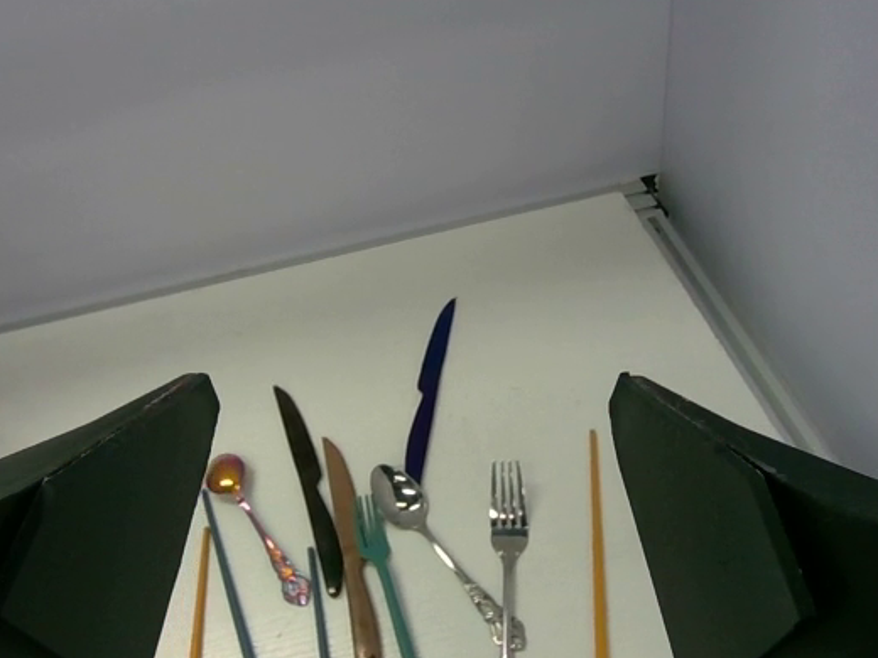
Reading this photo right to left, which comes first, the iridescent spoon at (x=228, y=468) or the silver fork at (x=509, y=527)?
the silver fork

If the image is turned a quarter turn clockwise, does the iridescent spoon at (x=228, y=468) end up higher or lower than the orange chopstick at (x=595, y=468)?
higher

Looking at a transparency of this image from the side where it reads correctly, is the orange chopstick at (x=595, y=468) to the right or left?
right

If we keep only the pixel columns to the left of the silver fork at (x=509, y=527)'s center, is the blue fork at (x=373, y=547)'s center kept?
yes

